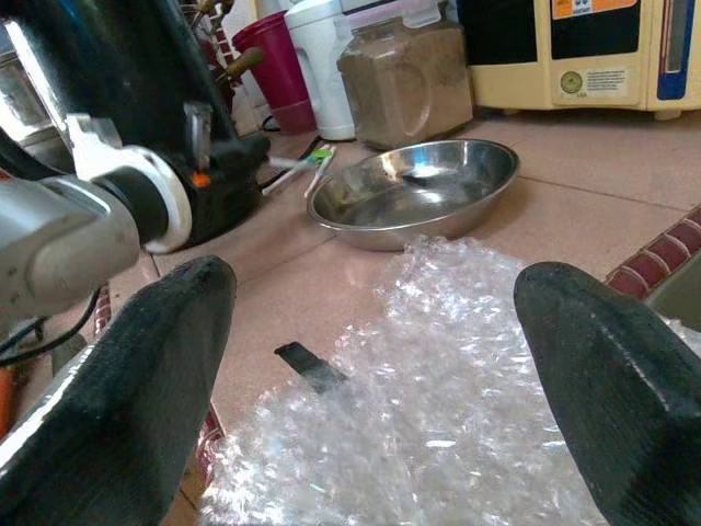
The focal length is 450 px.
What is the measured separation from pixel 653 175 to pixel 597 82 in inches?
4.27

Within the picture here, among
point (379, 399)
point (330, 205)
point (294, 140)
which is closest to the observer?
point (379, 399)

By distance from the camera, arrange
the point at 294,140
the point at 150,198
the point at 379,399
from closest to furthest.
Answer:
1. the point at 379,399
2. the point at 150,198
3. the point at 294,140

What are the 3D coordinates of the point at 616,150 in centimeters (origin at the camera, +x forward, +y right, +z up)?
(33.9, 21.1, 8.4)

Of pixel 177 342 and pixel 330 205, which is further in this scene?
pixel 330 205

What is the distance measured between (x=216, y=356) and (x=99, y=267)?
0.550 feet

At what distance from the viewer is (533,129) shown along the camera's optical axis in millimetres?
426

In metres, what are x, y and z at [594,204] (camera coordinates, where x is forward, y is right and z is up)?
(0.286, 0.162, 0.035)

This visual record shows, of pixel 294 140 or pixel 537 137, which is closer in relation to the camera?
pixel 537 137

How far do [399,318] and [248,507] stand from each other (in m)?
0.079

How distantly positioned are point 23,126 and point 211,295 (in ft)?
2.095

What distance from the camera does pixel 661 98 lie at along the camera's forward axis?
0.326 metres

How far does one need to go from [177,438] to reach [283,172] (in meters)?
0.478

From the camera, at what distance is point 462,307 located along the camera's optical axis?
0.461ft

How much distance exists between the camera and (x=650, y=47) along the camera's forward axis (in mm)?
317

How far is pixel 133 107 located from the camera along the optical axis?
0.373 m

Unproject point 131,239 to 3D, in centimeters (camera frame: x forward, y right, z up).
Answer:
(24.1, -11.9, 1.0)

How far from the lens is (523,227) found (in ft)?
0.941

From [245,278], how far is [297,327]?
9.0cm

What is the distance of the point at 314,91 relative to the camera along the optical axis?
57.9cm

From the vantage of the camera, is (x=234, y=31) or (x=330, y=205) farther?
(x=234, y=31)

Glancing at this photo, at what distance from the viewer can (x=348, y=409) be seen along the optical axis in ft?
0.478

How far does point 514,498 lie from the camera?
102mm
